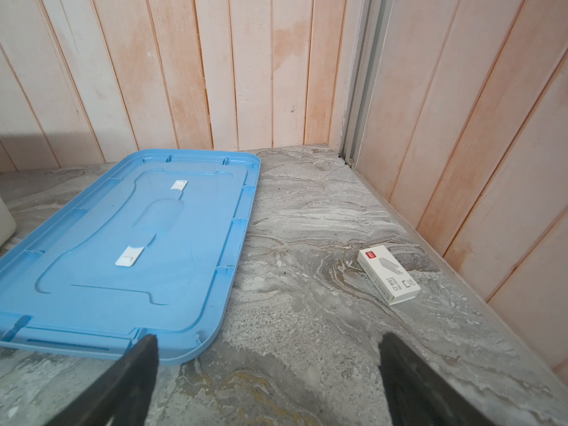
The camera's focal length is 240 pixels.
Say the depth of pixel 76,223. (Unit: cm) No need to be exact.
Around 29 cm.
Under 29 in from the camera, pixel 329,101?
Yes.
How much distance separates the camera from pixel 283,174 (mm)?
Around 415 mm.
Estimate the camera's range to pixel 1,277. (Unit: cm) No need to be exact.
Around 22 cm.
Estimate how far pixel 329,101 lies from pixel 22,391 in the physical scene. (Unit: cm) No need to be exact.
Around 53 cm.
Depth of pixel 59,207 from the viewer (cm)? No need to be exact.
Around 32 cm.
